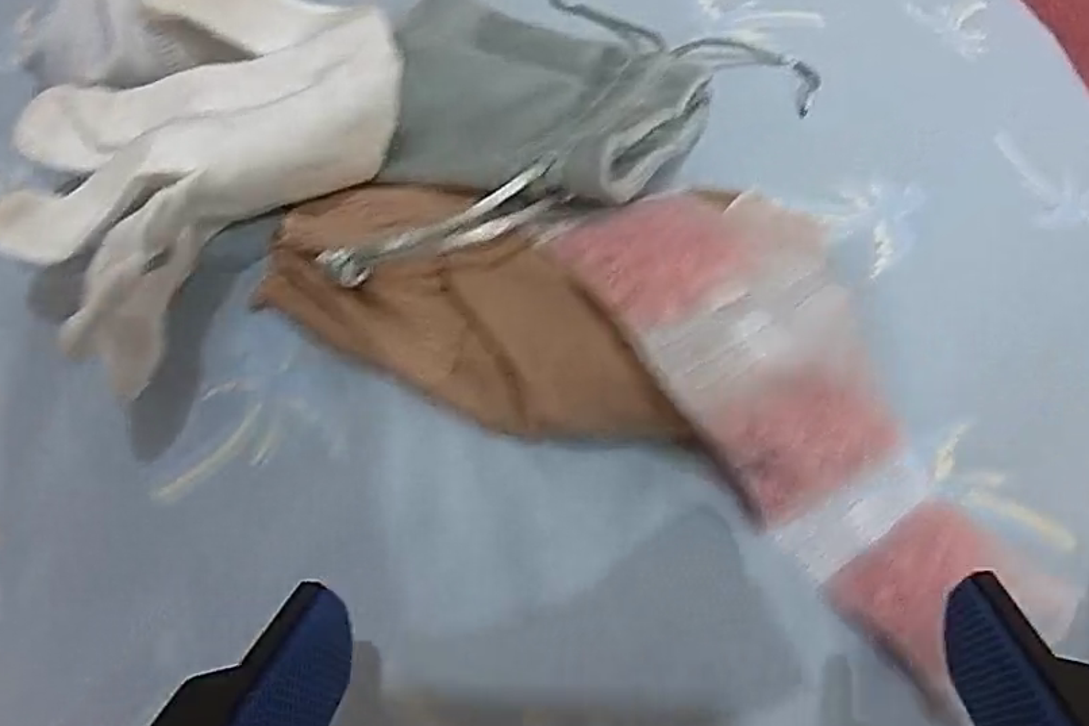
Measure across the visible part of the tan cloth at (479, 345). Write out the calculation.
Physical span ≈ 4.1 cm
Opposite edges: (449, 406), (533, 241)
Span in the image = √((533 - 449)² + (406 - 241)²) = 185 px
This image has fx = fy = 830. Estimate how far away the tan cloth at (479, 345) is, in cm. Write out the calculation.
Depth = focal length · physical span / span in the image = 830 · 4.1 / 185 = 18.4 cm
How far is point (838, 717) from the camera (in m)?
0.154
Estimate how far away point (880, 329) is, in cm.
20.7
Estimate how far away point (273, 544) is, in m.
0.154
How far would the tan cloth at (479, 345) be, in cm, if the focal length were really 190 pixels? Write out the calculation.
Depth = focal length · physical span / span in the image = 190 · 4.1 / 185 = 4.2 cm
